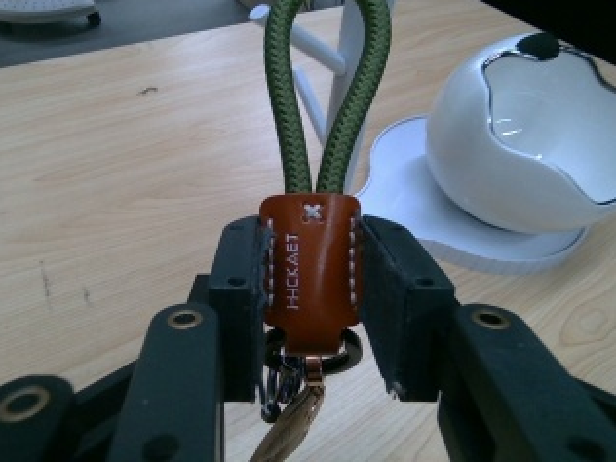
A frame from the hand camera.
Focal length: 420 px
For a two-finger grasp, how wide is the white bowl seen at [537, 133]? 125mm.
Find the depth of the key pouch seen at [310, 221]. 94mm.
